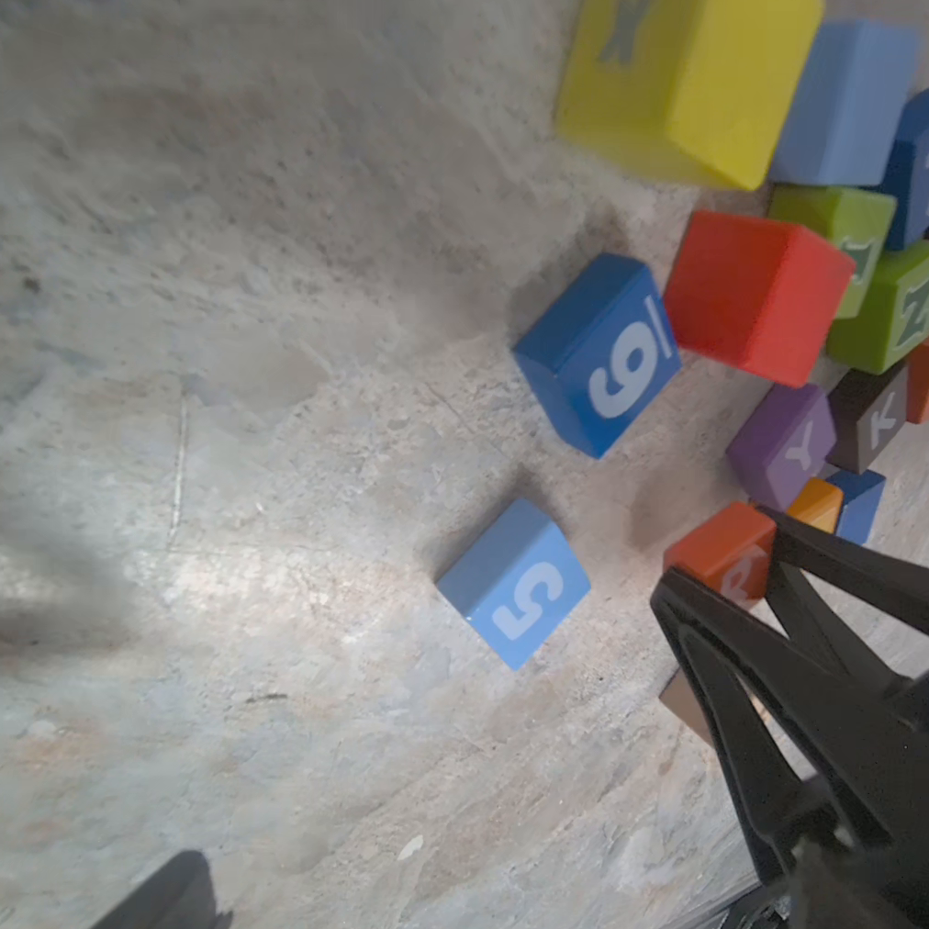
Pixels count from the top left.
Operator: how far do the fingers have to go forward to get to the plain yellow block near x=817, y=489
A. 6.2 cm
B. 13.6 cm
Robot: B
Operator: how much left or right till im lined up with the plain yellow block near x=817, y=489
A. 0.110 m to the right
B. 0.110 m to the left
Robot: A
